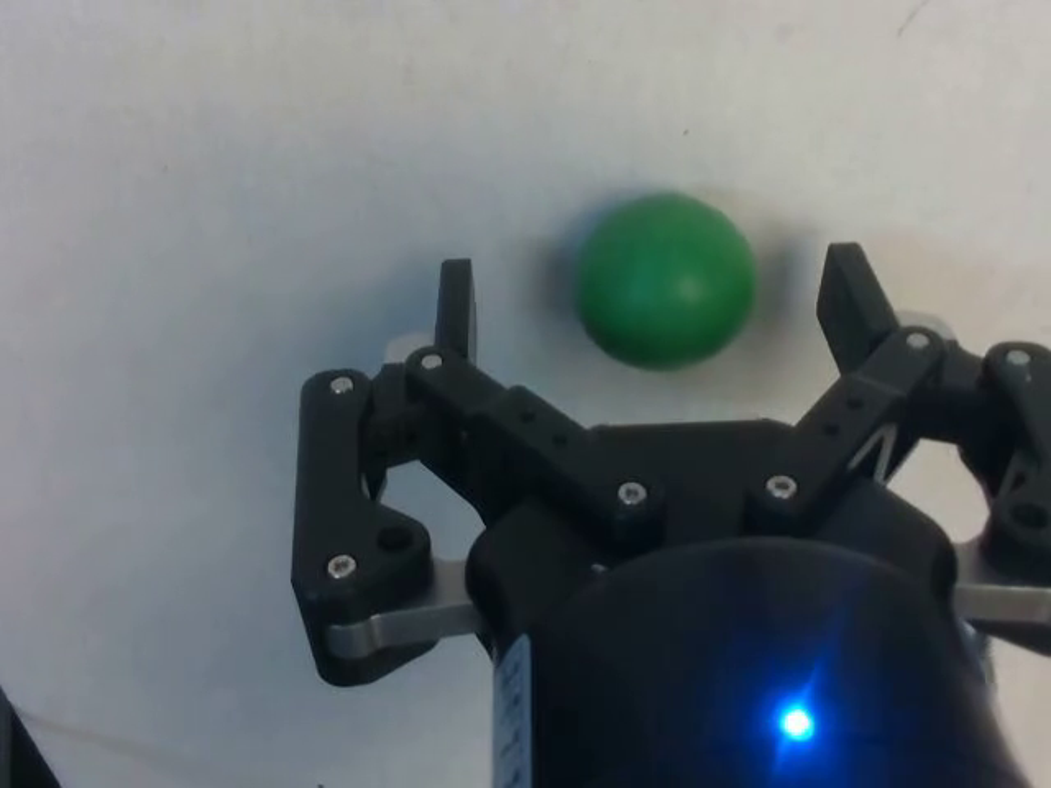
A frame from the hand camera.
### Jaw opening for the green ball near column 667, row 279? Round it.
4 centimetres

### What distance is the green ball near column 667, row 279 from the camera at? Round it.
23 centimetres

